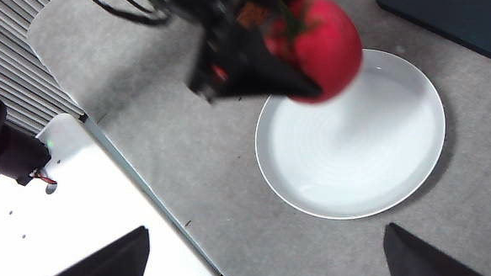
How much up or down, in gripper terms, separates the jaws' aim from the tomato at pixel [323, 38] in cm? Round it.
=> 5 up
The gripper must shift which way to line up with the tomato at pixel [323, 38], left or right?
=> right
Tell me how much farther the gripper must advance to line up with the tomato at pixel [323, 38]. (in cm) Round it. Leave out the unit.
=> 17
